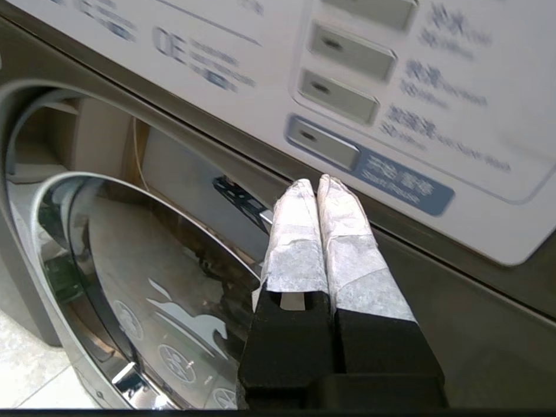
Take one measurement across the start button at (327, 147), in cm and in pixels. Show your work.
Actual size ≈ 3.0 cm
Opposite edges: (288, 127), (356, 162)
Size in the image = √((356 − 288)² + (162 − 127)²) = 76 px
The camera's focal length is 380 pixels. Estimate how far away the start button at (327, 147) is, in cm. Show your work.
Depth = focal length × actual size ÷ size in the image = 380 × 3.0 ÷ 76 = 15.0 cm
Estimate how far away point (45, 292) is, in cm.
51.8
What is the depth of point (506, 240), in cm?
13.2
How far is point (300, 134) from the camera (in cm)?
15.1
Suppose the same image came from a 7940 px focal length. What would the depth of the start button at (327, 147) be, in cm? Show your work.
Depth = focal length × actual size ÷ size in the image = 7940 × 3.0 ÷ 76 = 313.4 cm
